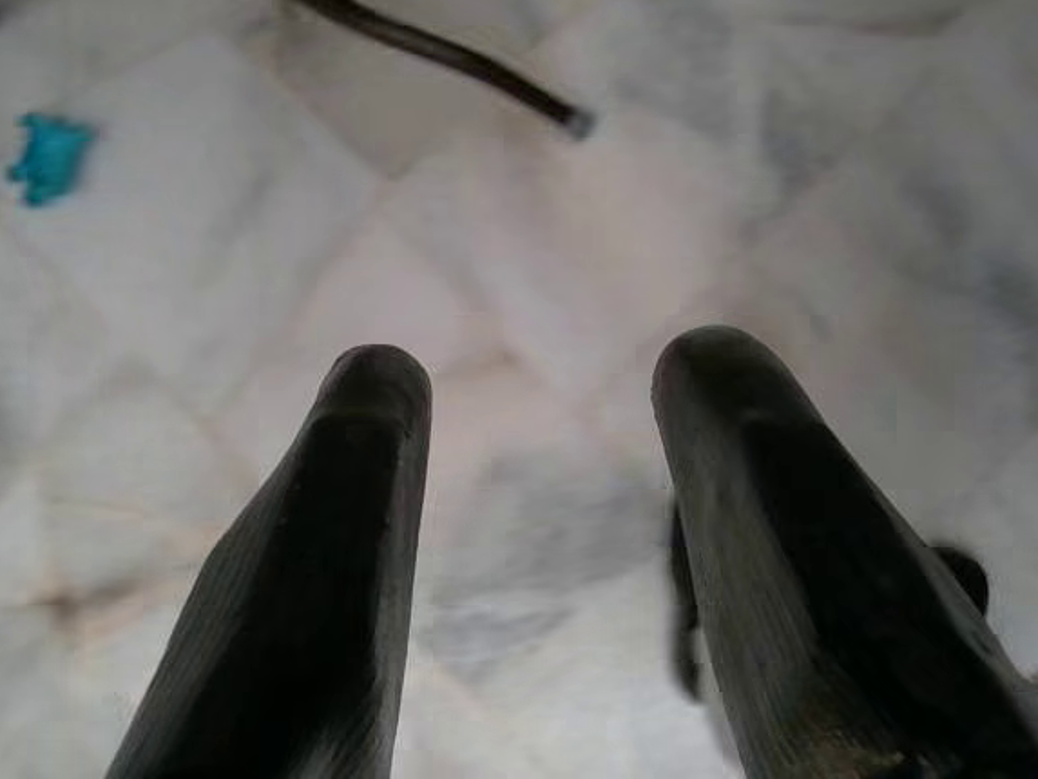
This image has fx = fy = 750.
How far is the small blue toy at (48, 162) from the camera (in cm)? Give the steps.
True span ≈ 6.2 cm
Endpoints: (20, 156), (80, 169)
Apparent span = √((80 - 20)² + (169 - 156)²) = 61 px
Depth = focal length × true span / apparent span = 750 × 6.2 / 61 = 76.2 cm
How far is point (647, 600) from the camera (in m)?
0.628
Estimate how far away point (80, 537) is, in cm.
66.7
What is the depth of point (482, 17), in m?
0.698
